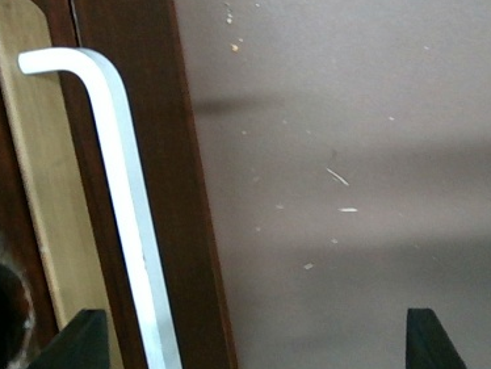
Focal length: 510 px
(1) How far off is the smooth white U-shaped bar handle from the fingertips in each gripper direction?
Solution: left 0.057 m, up 0.084 m, forward 0.019 m
(2) Distance and direction, both horizontal and vertical, from the gripper's aim to the matt pale wood strip seen at (17,26)?
Solution: left 0.086 m, up 0.100 m
(3) Would a 0.04 m advance of the TCP along its approach vector fall short of the matt pale wood strip seen at (17,26)?
Solution: no
